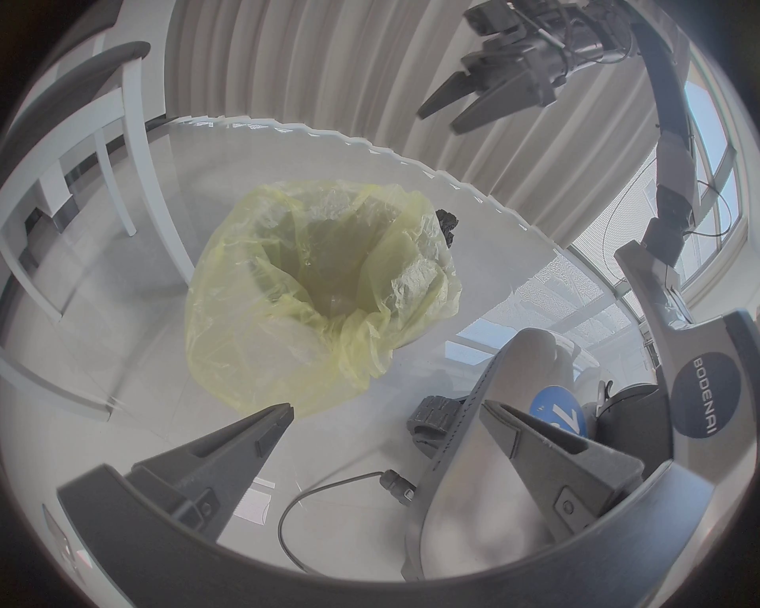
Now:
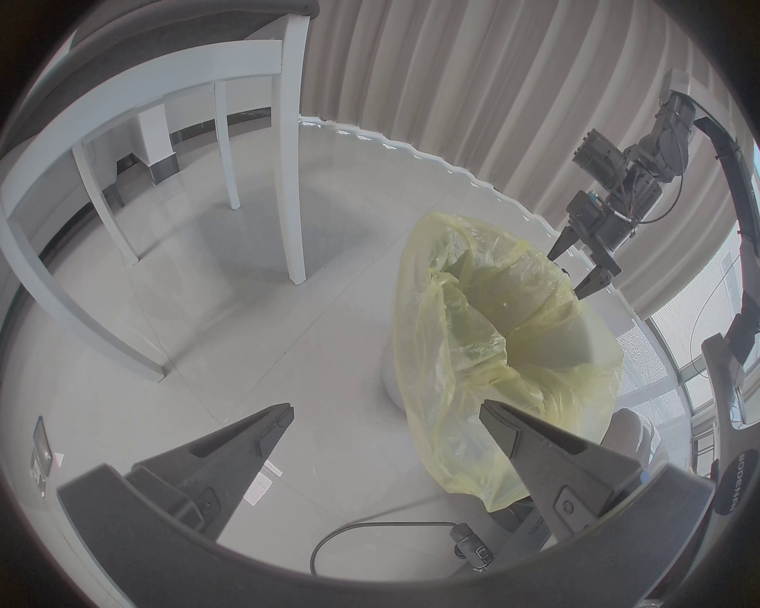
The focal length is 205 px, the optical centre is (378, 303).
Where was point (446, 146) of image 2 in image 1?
[340, 119]
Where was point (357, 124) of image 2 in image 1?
[247, 115]
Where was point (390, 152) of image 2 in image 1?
[284, 136]
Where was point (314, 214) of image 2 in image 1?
[206, 218]
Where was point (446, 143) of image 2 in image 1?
[340, 116]
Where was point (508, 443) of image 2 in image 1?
on the gripper
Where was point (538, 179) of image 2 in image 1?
[436, 136]
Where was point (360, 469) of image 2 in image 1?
[290, 443]
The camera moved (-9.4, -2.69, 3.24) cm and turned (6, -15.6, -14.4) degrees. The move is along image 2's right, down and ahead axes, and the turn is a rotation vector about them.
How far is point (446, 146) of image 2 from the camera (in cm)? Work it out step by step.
Match in image 1: (340, 119)
Lens distortion: too large to triangulate
Depth ≈ 103.1 cm
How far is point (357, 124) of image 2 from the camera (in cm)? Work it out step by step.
Match in image 1: (247, 115)
Lens distortion: too large to triangulate
Depth ≈ 118.4 cm
